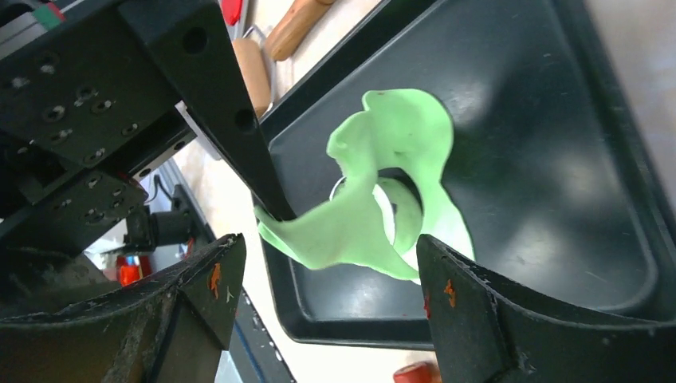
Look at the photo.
Input: How far is it, along the gripper's heading, from the fingertips to the black tray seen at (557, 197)?
Options: 71 millimetres | 39 millimetres
Output: 39 millimetres
Input: Does reaching the black tray mean moving the hand left or right?
Options: left | right
Output: right
